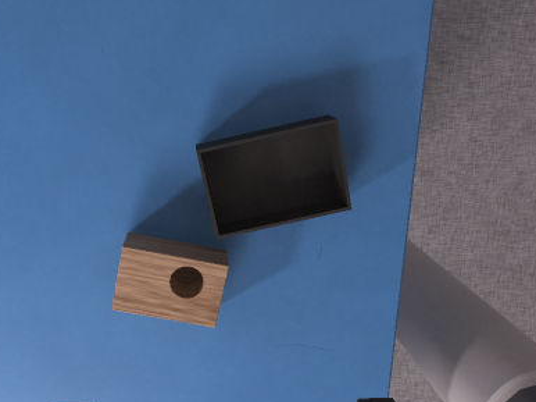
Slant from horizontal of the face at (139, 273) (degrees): 0
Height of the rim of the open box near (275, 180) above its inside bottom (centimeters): 3
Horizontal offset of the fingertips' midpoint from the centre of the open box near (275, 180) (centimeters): 5
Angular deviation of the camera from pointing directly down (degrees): 14
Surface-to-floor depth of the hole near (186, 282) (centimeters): 3
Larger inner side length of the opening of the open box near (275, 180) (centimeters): 8
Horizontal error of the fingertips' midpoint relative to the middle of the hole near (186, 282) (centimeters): 4
